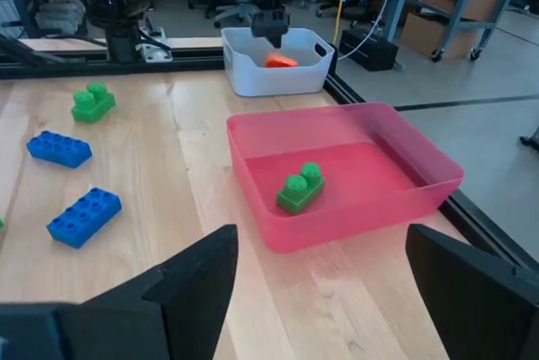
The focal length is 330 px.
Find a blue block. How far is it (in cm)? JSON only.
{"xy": [74, 226], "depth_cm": 30.6}
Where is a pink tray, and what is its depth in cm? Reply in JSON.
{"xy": [391, 174], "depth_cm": 45.6}
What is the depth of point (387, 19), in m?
2.856
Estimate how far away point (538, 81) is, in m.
3.074
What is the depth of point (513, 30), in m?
4.211
